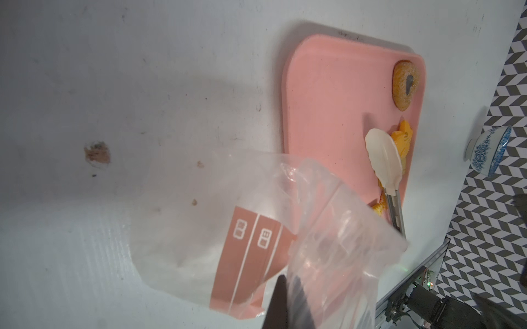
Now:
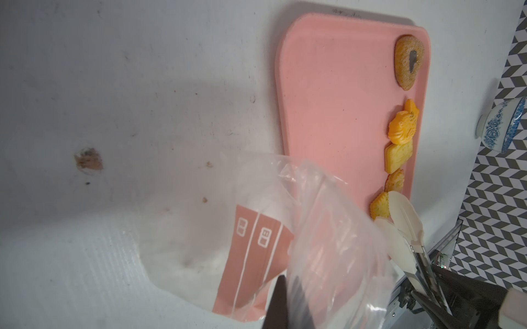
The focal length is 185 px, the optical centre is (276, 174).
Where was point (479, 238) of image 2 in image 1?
[465, 257]
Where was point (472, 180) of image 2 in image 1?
[460, 200]
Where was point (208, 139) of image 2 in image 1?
[213, 143]
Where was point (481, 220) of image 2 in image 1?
[467, 240]
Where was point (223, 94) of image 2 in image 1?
[231, 101]
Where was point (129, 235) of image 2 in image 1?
[128, 229]
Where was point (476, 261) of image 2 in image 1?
[461, 280]
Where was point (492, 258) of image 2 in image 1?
[476, 278]
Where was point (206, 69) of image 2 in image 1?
[217, 76]
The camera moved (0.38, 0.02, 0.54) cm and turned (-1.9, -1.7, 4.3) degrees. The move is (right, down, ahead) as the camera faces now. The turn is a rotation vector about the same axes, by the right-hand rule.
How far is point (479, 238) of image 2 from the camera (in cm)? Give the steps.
Same point in image 1: (465, 257)
Lens distortion: small
With the camera's turn undone = (465, 257) rotated by (1.9, 1.7, -4.3) degrees = (480, 237)
Shift in x = 480 − 479 = 1 px, too small to triangulate
Depth by eye ≈ 57.6 cm
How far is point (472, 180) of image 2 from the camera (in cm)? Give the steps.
Same point in image 1: (460, 200)
Lens distortion: small
With the camera's turn undone = (460, 200) rotated by (1.9, 1.7, -4.3) degrees = (472, 180)
Shift in x = 472 − 472 = 0 px, too small to triangulate
Depth by eye ≈ 55.8 cm
